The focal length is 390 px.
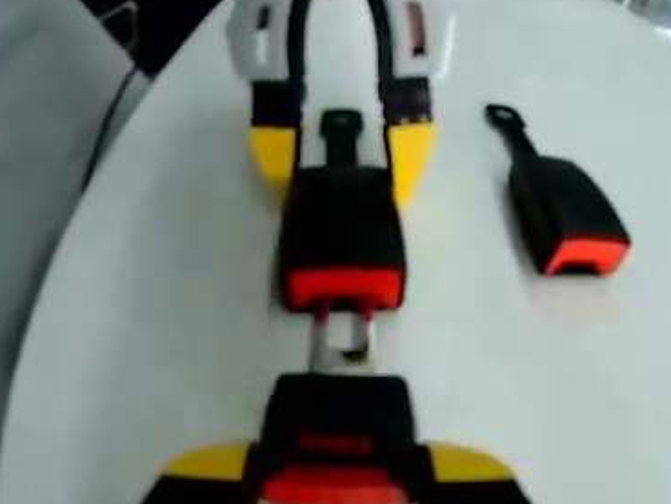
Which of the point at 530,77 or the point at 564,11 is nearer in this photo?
the point at 530,77

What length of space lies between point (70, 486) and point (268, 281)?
0.14 m

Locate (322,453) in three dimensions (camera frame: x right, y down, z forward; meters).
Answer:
(-0.003, 0.059, 0.101)

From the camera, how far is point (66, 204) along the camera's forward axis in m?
0.23

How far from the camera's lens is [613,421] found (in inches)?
5.08

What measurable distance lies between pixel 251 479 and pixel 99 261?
0.525 feet

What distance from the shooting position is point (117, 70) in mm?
285

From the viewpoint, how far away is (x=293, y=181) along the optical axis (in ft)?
0.59

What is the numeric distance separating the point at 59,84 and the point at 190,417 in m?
0.26

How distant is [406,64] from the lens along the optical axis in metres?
0.15

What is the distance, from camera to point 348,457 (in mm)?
100

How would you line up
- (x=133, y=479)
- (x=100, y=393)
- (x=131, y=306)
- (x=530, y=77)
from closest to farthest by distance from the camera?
(x=133, y=479) → (x=100, y=393) → (x=131, y=306) → (x=530, y=77)

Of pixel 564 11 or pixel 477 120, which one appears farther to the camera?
pixel 564 11

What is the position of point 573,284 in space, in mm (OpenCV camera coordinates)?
(126, 15, 175)

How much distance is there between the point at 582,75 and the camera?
353 mm

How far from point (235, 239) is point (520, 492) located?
169 millimetres

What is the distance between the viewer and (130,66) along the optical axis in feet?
0.99

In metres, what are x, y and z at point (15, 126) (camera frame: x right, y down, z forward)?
(-0.211, -0.090, 0.180)

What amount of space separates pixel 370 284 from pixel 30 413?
17.4 cm

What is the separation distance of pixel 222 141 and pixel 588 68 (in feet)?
1.47

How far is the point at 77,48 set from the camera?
23.3 centimetres

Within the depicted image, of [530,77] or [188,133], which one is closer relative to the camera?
[188,133]

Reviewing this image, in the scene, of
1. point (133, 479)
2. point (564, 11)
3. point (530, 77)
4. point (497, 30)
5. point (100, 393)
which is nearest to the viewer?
point (133, 479)
